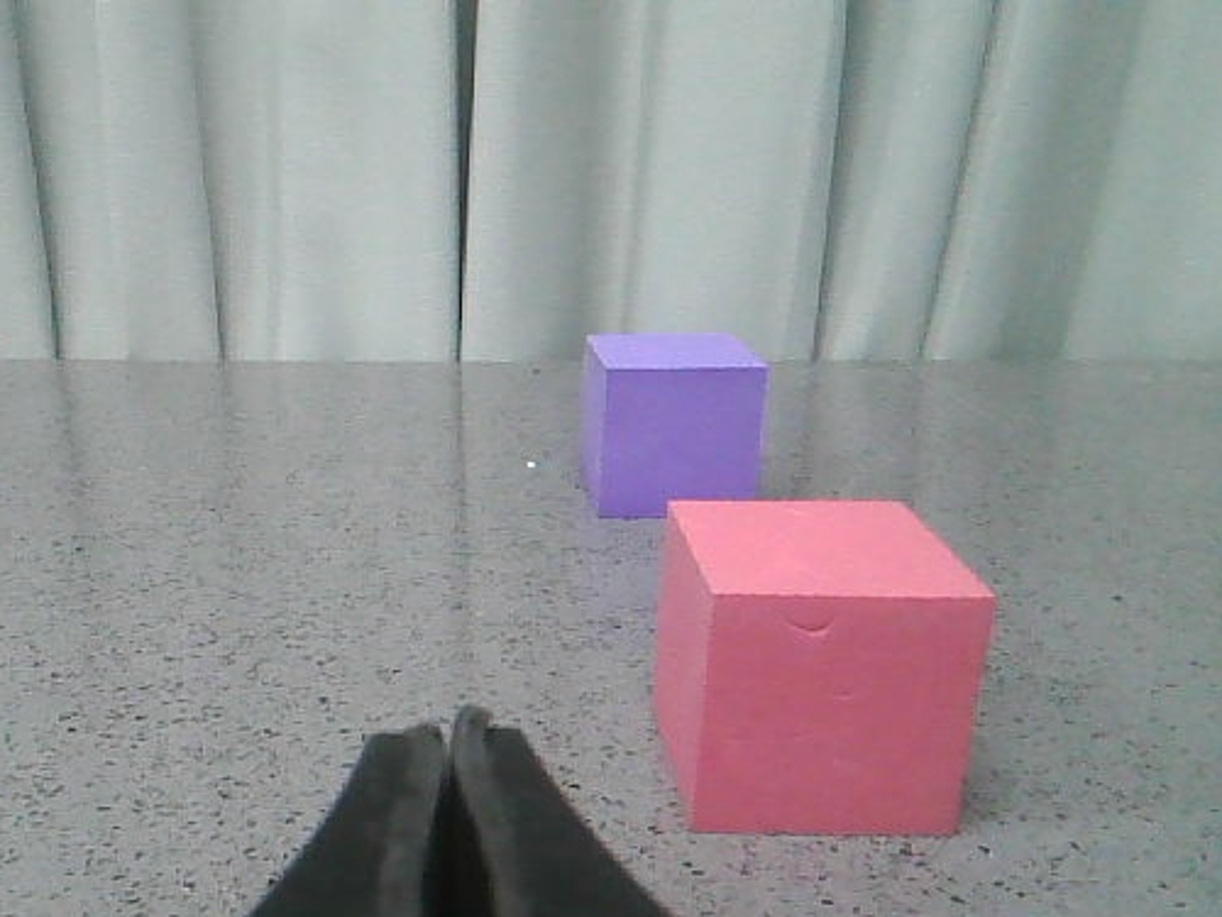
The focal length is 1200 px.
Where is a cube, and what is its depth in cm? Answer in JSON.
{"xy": [824, 624], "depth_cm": 25.5}
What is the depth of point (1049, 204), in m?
0.697
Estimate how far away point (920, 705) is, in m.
0.261
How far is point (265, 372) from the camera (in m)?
0.701
